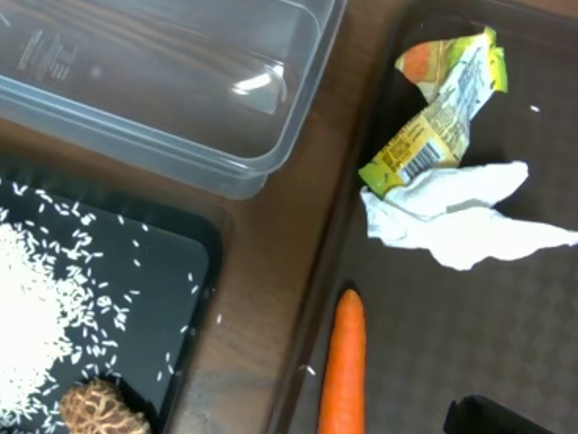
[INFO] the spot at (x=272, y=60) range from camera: 38.4 cm
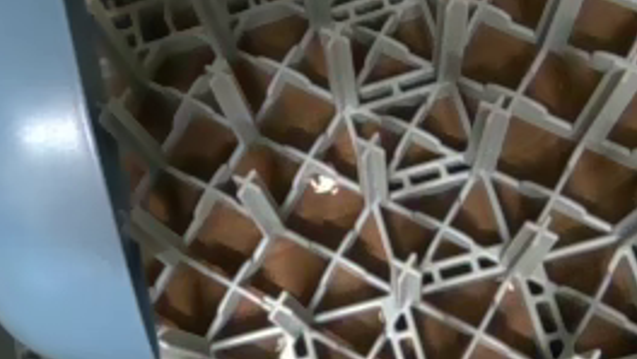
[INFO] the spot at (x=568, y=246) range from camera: 38.3 cm
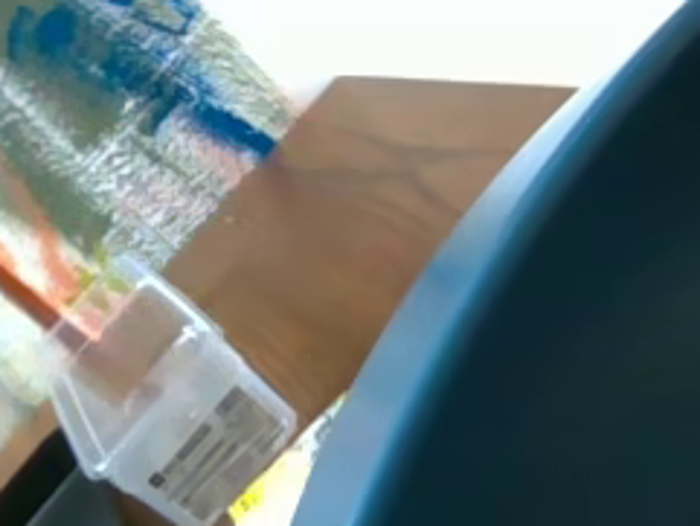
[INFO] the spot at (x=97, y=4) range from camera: 102.0 cm
